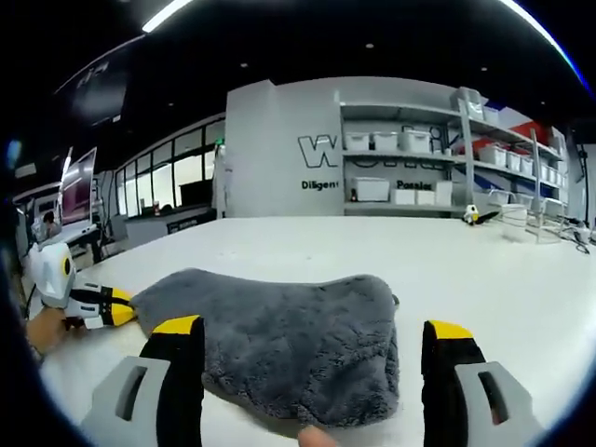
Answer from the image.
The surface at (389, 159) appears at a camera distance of 2.34m.
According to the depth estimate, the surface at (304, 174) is 2.64m from the camera.
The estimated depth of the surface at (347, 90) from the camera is 2.23m.
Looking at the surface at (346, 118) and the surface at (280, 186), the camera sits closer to the surface at (346, 118).
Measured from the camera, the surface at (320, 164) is 2.56m away.
